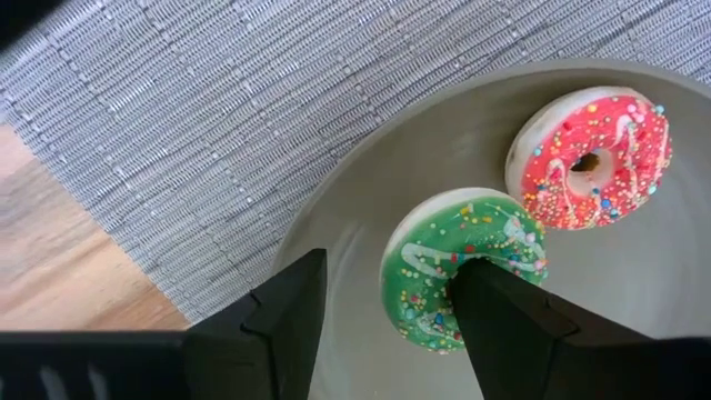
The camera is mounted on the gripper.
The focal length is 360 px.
<question>Which direction, left or right as seen by the camera, moves the tiny green donut at (470,223) horizontally farther from the tiny red donut at (589,157)?</question>
<answer>left</answer>
<question>Which direction word would mislead someone about where the tiny green donut at (470,223) is relative to the tiny red donut at (589,157), right or left?</question>
<answer>right</answer>
<question>For a loop over y counting up from 0 in top-left-origin pixel coordinates, which is reached first, the tiny green donut at (470,223) or the tiny red donut at (589,157)?</question>
<answer>the tiny red donut</answer>
